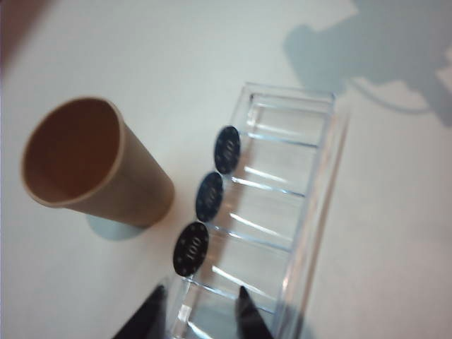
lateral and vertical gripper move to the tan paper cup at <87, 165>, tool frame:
0.097 meters to the left / 0.031 meters down
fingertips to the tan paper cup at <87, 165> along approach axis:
0.141 meters
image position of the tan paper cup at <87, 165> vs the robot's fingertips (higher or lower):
higher
